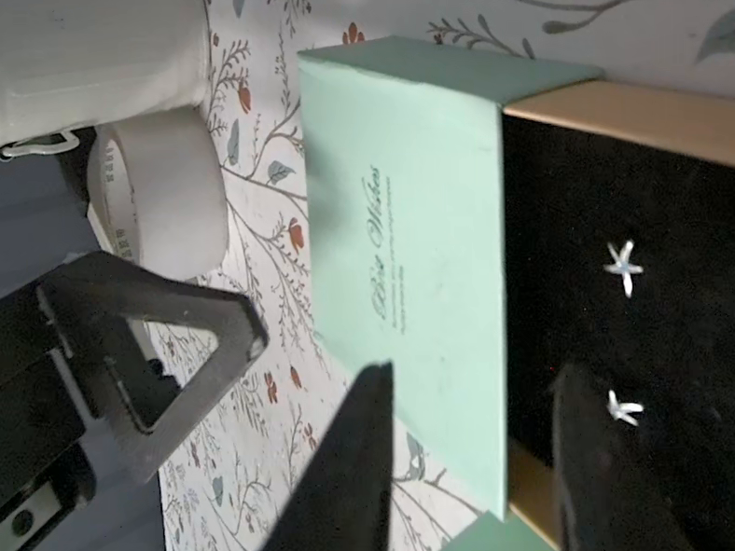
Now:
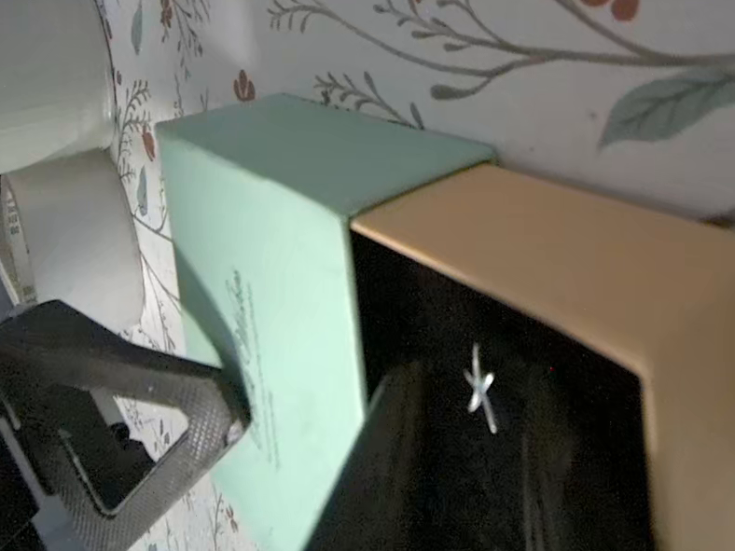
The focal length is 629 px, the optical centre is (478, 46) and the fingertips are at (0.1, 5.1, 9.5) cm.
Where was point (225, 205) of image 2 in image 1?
[370, 113]
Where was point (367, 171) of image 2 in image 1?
[506, 76]
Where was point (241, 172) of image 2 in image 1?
[393, 80]
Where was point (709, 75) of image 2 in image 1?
out of view
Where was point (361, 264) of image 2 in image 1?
[509, 145]
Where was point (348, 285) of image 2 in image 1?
[497, 161]
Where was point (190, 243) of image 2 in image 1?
[327, 152]
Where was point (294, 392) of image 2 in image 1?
[427, 262]
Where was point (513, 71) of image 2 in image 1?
[622, 4]
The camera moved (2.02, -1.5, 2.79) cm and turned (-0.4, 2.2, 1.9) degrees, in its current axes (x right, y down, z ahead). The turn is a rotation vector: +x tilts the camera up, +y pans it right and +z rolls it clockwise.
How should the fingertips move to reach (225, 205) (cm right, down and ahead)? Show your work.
Match in image 1: (370, 113)
Lens distortion: small
Corrected for the turn = (370, 113) rotated by (0.4, -2.2, -1.9) degrees = (347, 113)
Disparity in x = 347 - 225 = 122 px
Pixels from centre = 347 - 478 = -131 px
Depth = (focal length * move right - pixels from centre * move ahead) / disparity = (629 * 2.02 - (-131) * 2.79) / 122 = (1270.58 - (-365.49)) / 122 = 1636.07 / 122 = 13.4 cm
Right of the camera ≈ -5.4 cm
Down from the camera ≈ 3.2 cm
Offset = (right, down, depth) - fingertips = (-5.4, 3.2, 13.4) - (0.1, 5.1, 9.5) = (-5.5, -1.9, 3.9) cm
Between the fingers? no
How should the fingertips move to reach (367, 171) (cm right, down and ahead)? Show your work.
Match in image 1: (506, 76)
Lens distortion: small
Corrected for the turn = (506, 76) rotated by (0.4, -2.2, -1.9) degrees = (483, 71)
Disparity in x = 483 - 367 = 116 px
Pixels from centre = 483 - 478 = 5 px
Depth = (focal length * move right - pixels from centre * move ahead) / disparity = (629 * 2.02 - 5 * 2.79) / 116 = (1270.58 - 13.95) / 116 = 1256.63 / 116 = 10.8 cm
Right of the camera ≈ -1.9 cm
Down from the camera ≈ 2.0 cm
Offset = (right, down, depth) - fingertips = (-1.9, 2.0, 10.8) - (0.1, 5.1, 9.5) = (-2.0, -3.1, 1.3) cm
Between the fingers? no
